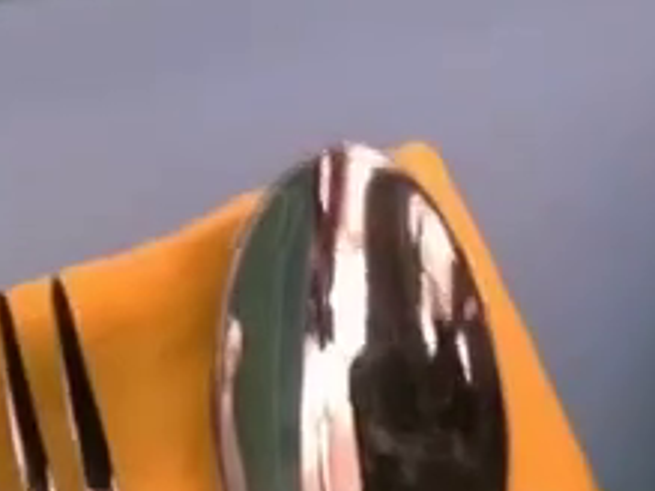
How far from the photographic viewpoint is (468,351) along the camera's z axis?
0.127 metres

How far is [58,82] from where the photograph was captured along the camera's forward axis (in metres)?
0.144

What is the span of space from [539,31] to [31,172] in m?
0.094

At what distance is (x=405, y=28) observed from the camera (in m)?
0.169

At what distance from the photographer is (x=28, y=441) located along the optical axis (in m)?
0.115

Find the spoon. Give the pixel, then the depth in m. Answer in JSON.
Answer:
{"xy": [363, 402], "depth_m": 0.119}

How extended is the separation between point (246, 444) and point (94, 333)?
2.4 cm

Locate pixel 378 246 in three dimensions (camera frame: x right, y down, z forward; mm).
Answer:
(7, 0, 123)

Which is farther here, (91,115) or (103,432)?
(91,115)

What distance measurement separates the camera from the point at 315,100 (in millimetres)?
158

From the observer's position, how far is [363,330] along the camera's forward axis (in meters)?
0.121

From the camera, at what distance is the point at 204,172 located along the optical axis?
0.481 feet

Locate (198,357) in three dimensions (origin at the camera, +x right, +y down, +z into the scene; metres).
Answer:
(-0.017, 0.015, 0.129)

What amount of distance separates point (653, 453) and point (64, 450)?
9.7cm

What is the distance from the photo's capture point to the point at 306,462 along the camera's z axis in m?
0.116

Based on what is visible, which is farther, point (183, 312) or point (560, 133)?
point (560, 133)

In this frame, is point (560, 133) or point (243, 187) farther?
point (560, 133)

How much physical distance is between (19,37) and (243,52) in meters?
0.033
